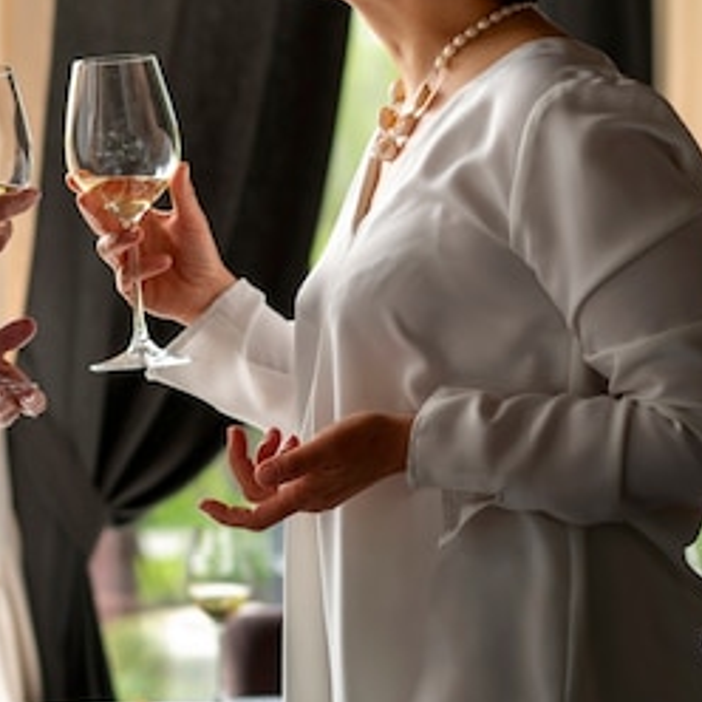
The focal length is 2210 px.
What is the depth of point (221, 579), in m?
3.71
